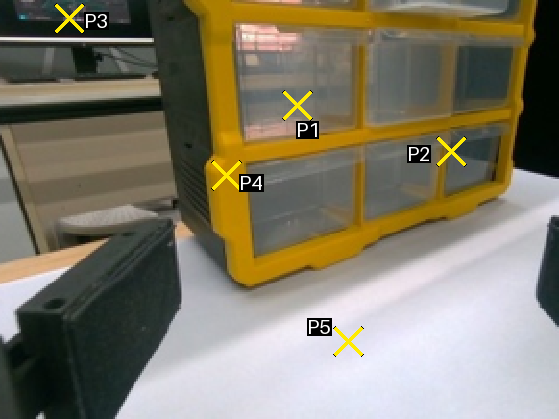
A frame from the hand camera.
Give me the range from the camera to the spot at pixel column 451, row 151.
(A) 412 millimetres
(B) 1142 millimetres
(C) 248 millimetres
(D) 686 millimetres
(A) 412 millimetres
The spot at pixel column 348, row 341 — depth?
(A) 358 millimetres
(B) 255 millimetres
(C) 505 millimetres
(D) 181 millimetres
(B) 255 millimetres
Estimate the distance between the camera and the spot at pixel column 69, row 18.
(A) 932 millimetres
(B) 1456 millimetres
(B) 1456 millimetres
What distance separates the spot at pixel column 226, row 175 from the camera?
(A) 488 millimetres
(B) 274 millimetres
(B) 274 millimetres
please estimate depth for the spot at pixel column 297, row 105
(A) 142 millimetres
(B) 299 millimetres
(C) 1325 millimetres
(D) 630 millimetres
(B) 299 millimetres
